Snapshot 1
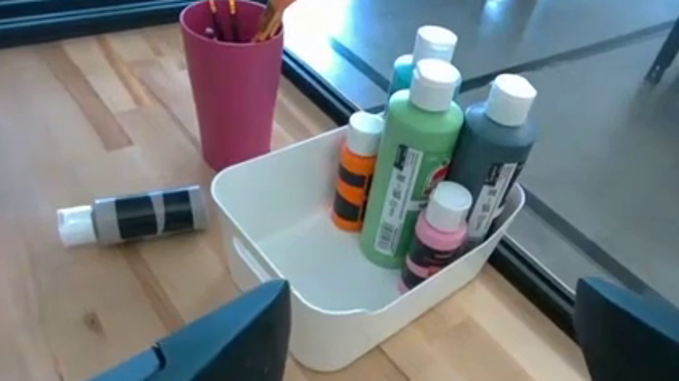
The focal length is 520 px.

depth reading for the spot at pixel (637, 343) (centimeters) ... 8.0
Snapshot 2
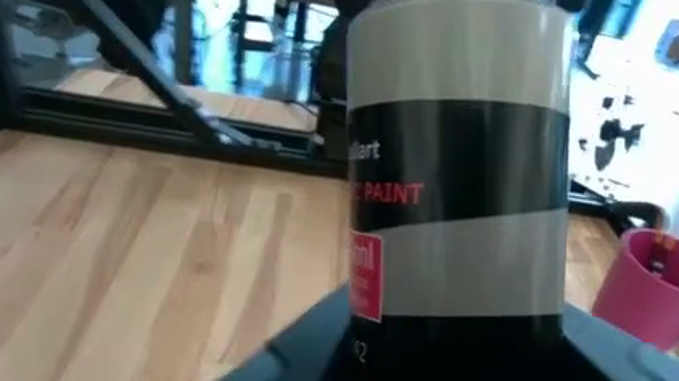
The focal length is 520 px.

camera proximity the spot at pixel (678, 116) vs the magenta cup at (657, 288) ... magenta cup at (657, 288)
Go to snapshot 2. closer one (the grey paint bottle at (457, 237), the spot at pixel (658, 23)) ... grey paint bottle at (457, 237)
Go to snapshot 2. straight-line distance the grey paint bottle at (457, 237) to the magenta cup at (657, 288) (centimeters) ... 35.4
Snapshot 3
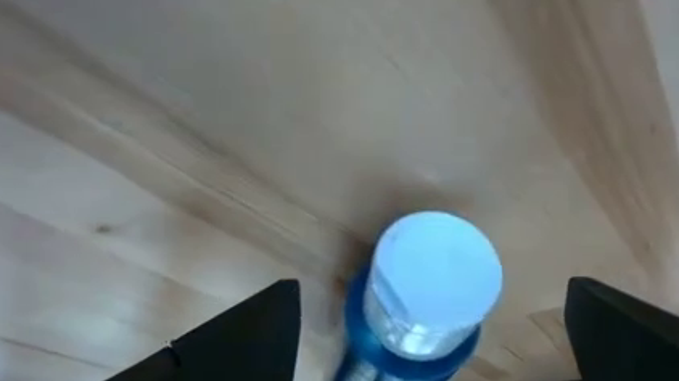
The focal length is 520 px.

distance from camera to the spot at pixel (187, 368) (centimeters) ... 6.9
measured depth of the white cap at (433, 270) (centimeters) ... 10.8
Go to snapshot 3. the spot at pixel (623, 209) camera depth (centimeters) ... 11.5
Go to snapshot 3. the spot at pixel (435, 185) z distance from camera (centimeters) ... 11.2
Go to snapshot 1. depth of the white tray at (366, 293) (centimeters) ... 39.0
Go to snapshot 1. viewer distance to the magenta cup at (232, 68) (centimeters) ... 40.2
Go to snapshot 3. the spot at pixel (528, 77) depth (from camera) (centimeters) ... 8.6
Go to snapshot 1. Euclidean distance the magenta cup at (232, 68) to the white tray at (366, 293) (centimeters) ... 19.4
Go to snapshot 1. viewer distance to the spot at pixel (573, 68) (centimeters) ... 262.3
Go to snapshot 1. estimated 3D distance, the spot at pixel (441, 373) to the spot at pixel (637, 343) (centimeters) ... 28.8
